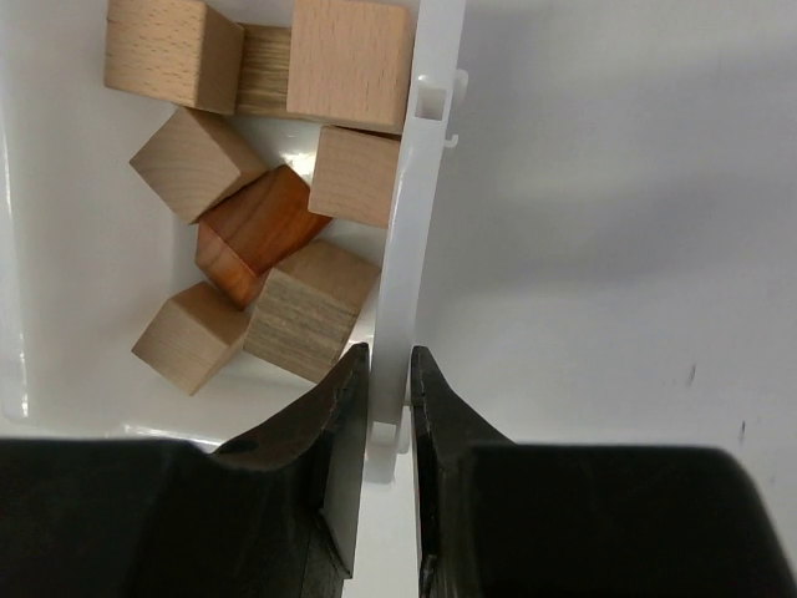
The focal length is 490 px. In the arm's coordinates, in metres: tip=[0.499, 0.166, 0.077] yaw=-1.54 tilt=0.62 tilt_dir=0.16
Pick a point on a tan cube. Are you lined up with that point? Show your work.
Tan cube: at (172, 50)
Going straight down, the gripper lands at: (390, 357)
Error right in the picture ≈ -0.080 m
Error up in the picture ≈ 0.096 m
Picture right, in the arm's axes = (cos(yaw), sin(yaw)) = (cos(-1.54), sin(-1.54)) = (0.031, -1.000)
Picture up, in the arm's axes = (-sin(yaw), cos(yaw)) = (1.000, 0.031)
Move = error right * picture right + error up * picture up = -0.080 * (0.031, -1.000) + 0.096 * (1.000, 0.031) = (0.094, 0.083) m
Target = tip + move = (0.499, 0.166) + (0.094, 0.083) = (0.593, 0.249) m
Length of the move = sqrt(0.094^2 + 0.083^2) = 0.125 m
Lined up (within 0.02 m)? 0.125 >= 0.02, so no
